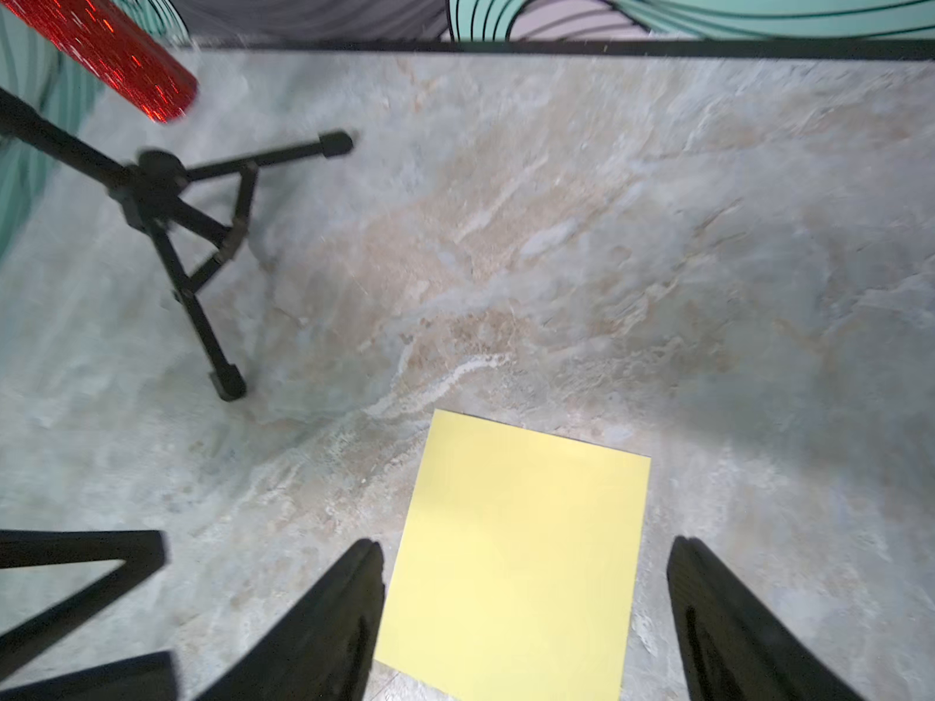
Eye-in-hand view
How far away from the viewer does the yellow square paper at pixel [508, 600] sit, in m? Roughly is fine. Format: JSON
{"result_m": 0.19}

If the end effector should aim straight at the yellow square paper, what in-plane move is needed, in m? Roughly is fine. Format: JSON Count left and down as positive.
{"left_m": 0.01, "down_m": 0.10}

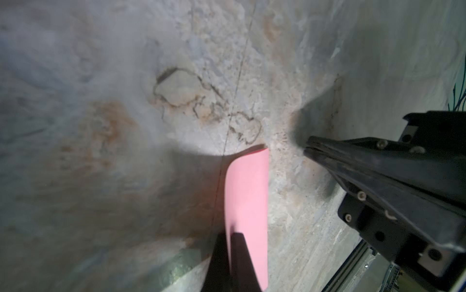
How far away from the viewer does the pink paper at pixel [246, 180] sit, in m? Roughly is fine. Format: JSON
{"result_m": 0.09}

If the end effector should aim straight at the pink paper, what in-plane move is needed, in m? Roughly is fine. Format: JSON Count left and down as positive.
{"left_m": -0.01, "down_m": -0.03}

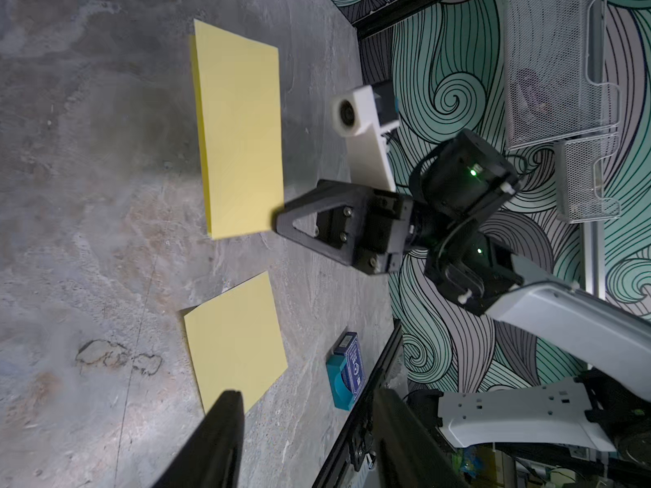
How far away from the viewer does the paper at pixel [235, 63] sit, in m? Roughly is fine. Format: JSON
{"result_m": 0.19}

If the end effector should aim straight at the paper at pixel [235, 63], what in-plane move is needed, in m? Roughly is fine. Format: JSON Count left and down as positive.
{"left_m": 0.05, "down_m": -0.11}

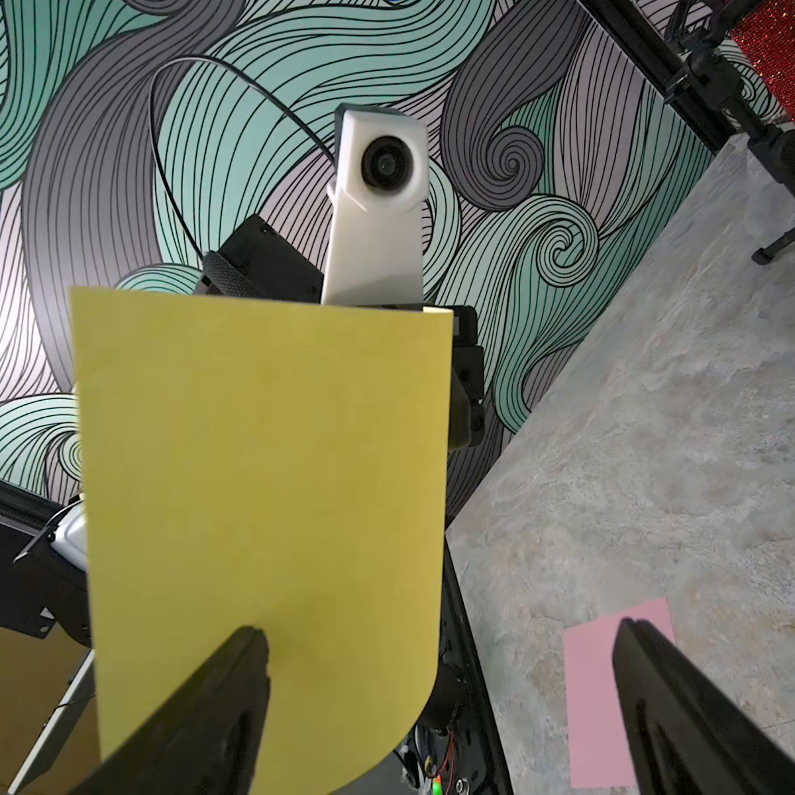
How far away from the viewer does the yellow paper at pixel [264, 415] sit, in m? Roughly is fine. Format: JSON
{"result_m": 0.09}

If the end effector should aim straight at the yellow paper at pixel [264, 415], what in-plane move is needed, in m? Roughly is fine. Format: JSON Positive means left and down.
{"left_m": 0.04, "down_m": -0.04}

